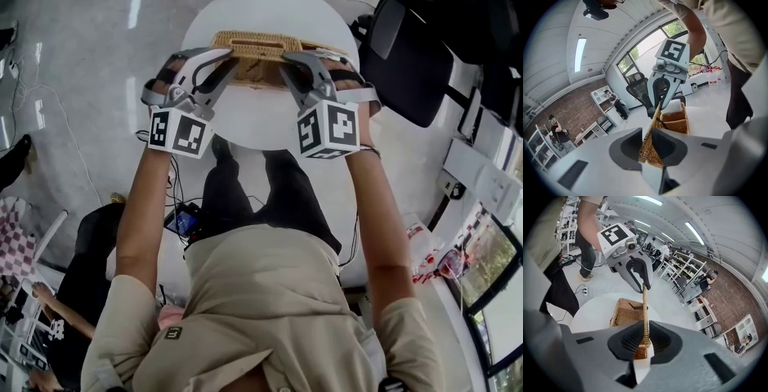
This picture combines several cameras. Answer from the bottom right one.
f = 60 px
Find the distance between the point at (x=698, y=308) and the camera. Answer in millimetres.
2018
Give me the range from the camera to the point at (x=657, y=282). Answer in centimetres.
245.7
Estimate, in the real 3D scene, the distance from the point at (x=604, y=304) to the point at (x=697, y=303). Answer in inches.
110.5
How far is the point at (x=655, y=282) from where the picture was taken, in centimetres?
229.4
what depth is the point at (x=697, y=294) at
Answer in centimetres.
168.3
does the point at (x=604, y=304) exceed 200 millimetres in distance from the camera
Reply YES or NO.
YES
